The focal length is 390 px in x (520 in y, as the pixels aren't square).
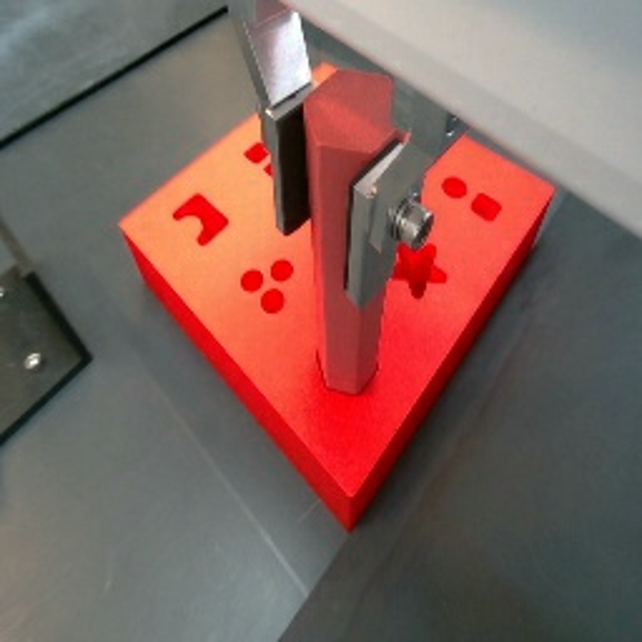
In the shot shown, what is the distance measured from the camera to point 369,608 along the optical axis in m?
0.176

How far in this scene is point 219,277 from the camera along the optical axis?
0.260 m

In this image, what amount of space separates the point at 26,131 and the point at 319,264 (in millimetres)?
467

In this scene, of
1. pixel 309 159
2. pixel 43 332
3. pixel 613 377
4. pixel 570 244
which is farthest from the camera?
pixel 43 332

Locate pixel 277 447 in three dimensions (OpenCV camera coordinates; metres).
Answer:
(-0.024, 0.062, 0.256)

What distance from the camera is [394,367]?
0.726 feet

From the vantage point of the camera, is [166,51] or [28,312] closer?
[28,312]

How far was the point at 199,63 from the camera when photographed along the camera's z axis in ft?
1.639

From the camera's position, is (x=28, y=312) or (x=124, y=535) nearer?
(x=124, y=535)

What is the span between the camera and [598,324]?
0.205 m

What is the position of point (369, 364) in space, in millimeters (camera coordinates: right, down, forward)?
(30, 17, 207)

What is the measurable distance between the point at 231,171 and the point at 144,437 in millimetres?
164

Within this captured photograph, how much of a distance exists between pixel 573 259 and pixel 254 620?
0.867 feet

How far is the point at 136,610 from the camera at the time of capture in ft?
0.708

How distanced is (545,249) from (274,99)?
24.9 cm

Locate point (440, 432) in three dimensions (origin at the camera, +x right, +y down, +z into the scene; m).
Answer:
(0.074, 0.049, 0.229)

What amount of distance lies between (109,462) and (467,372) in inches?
9.43

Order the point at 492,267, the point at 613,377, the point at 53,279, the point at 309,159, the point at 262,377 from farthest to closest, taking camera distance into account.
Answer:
the point at 53,279 → the point at 492,267 → the point at 262,377 → the point at 613,377 → the point at 309,159

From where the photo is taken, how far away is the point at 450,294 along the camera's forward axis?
0.798ft

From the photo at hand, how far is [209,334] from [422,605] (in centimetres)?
16.0

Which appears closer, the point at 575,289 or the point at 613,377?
the point at 613,377

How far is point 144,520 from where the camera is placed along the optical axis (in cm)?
23.8

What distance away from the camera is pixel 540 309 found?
0.249m
